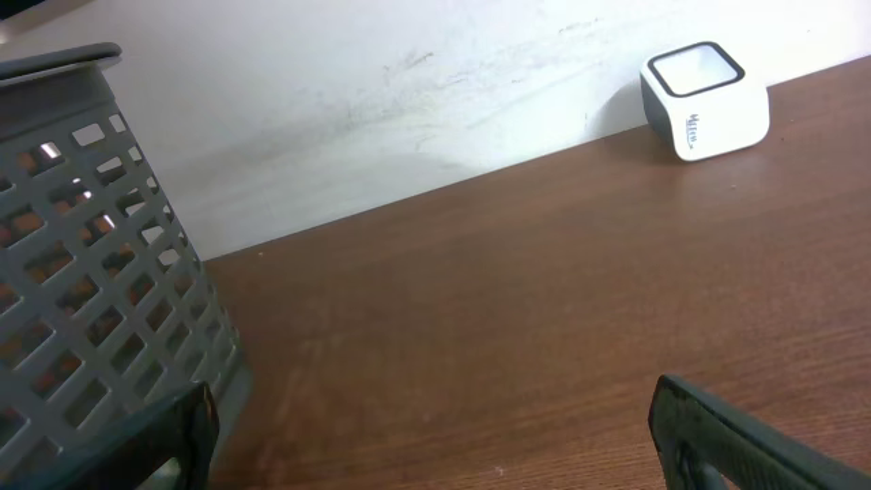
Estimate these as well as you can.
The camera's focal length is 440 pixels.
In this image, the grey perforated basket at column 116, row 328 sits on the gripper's left.
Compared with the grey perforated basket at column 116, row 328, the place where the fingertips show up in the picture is lower.
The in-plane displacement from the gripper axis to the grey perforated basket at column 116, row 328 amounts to 19 cm to the left and 9 cm down.
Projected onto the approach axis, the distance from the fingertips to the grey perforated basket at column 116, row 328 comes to 14 cm.
